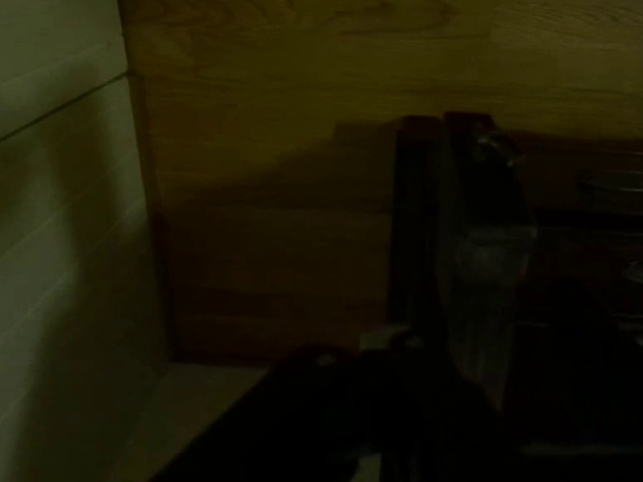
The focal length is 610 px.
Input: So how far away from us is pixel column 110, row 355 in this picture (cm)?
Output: 97.4cm
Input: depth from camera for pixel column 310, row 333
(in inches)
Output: 45.8in
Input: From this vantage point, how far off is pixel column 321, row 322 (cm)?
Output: 114.6cm
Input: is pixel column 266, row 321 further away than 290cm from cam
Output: no
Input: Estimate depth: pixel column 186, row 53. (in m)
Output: 0.940m
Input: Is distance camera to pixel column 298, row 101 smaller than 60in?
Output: yes
